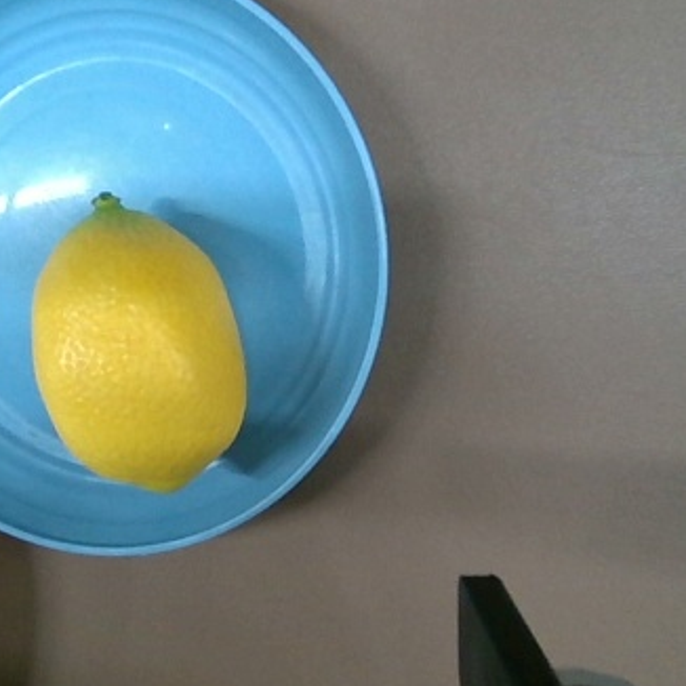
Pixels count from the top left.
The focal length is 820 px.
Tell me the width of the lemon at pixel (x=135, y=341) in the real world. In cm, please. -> Roughly 7.6 centimetres.
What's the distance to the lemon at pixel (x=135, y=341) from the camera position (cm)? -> I'd say 22.5 centimetres.
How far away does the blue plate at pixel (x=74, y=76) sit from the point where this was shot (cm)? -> It's roughly 28.0 centimetres from the lens.
